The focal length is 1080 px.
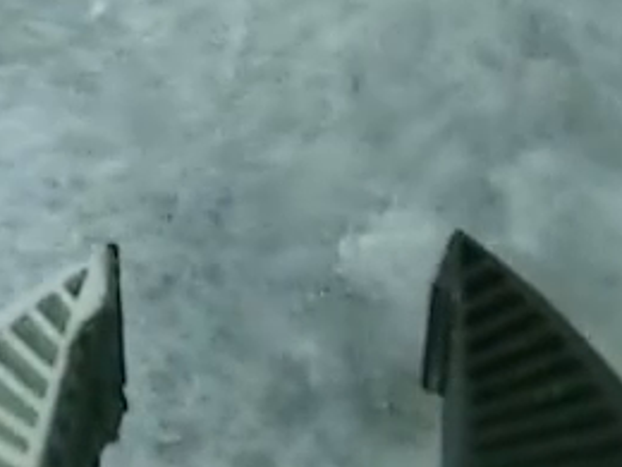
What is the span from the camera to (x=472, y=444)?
10.1cm

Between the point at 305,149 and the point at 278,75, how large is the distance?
0.01 metres

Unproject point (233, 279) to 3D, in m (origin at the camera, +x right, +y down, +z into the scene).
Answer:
(-0.010, 0.006, 0.144)

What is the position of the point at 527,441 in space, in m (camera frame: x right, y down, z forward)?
(0.019, 0.019, 0.101)

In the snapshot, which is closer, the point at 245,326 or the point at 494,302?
the point at 494,302

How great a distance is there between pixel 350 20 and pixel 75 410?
64mm

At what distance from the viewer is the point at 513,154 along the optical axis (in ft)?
0.48

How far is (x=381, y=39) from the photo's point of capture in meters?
0.14

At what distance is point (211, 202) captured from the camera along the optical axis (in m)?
0.14

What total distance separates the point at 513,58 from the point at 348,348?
45 millimetres

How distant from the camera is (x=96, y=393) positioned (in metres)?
0.11

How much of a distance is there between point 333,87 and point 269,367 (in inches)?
1.51

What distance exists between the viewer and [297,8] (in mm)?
140

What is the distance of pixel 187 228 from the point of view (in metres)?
0.14

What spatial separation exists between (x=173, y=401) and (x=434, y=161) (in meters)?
0.05

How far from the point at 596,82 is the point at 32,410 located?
0.287 ft

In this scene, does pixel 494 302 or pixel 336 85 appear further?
pixel 336 85

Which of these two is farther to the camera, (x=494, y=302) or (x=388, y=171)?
(x=388, y=171)

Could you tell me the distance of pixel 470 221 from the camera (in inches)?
5.81

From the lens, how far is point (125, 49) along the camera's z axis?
13.7 cm

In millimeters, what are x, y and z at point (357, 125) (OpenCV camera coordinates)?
(6, -14, 143)
